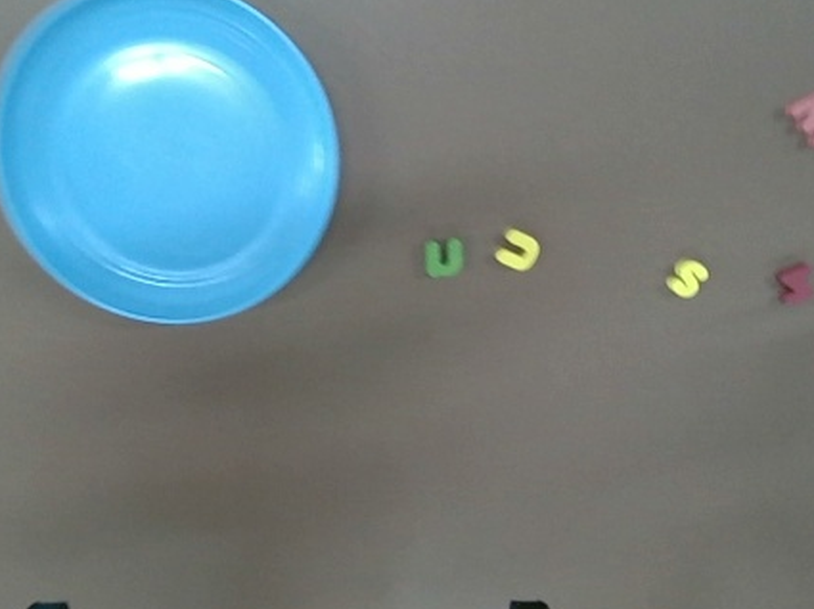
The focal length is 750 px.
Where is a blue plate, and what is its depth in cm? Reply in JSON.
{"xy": [161, 150], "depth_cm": 44.5}
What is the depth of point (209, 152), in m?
0.45
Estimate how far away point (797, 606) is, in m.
0.61
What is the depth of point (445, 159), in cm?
46.6
